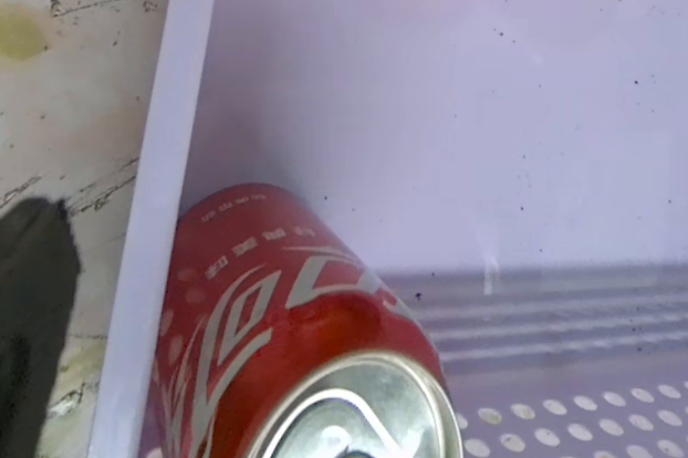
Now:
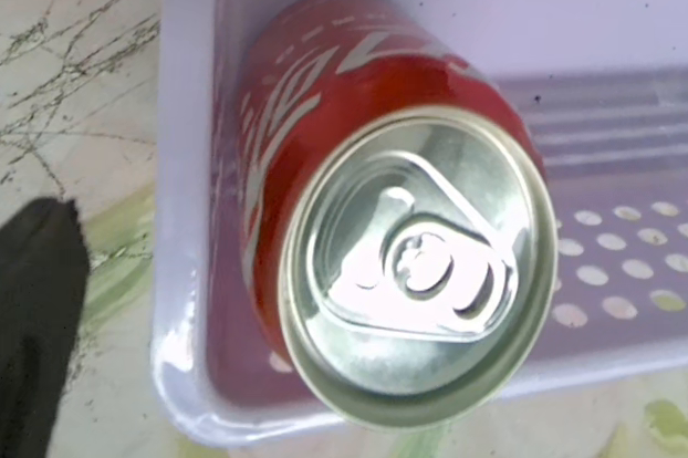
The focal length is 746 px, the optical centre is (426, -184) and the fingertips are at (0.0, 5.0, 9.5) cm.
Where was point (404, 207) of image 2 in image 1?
[340, 446]
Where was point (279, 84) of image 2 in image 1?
[221, 303]
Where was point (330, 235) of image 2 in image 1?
out of view
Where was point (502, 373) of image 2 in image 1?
out of view
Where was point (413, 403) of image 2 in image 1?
out of view
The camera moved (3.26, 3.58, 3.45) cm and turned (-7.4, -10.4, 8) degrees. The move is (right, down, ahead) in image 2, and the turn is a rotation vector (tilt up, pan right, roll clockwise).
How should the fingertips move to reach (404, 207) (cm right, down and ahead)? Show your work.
Match in image 1: (340, 446)
Lens distortion: small
Corrected for the turn = (340, 446) rotated by (7.4, 10.4, -8) degrees = (552, 296)
Parallax in x = 552 - 404 = 148 px
Pixels from centre = 552 - 426 = 126 px
Depth = (focal length * move right - pixels from centre * move ahead) / parallax = (746 * 3.26 - 126 * 3.45) / 148 = (2431.96 - 434.7) / 148 = 1997.26 / 148 = 13.5 cm
Right of the camera ~ -0.4 cm
Down from the camera ~ 6.6 cm
Offset = (right, down, depth) - fingertips = (-0.4, 6.6, 13.5) - (0.0, 5.0, 9.5) = (-0.4, 1.6, 4.0) cm
If I closed now, would that point be between the fingertips? no
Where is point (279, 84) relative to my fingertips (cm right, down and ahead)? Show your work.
Match in image 1: (221, 303)
Lens distortion: small
Corrected for the turn = (221, 303) rotated by (7.4, 10.4, -8) degrees = (426, 178)
Parallax in x = 426 - 279 = 147 px
Pixels from centre = 426 - 426 = 0 px
Depth = (focal length * move right - pixels from centre * move ahead) / parallax = (746 * 3.26 - 0 * 3.45) / 147 = (2431.96 - 0) / 147 = 2431.96 / 147 = 16.5 cm
Right of the camera ~ -3.3 cm
Down from the camera ~ 5.6 cm
Offset = (right, down, depth) - fingertips = (-3.3, 5.6, 16.5) - (0.0, 5.0, 9.5) = (-3.3, 0.6, 7.0) cm
If I closed now, would that point be between the fingertips? no
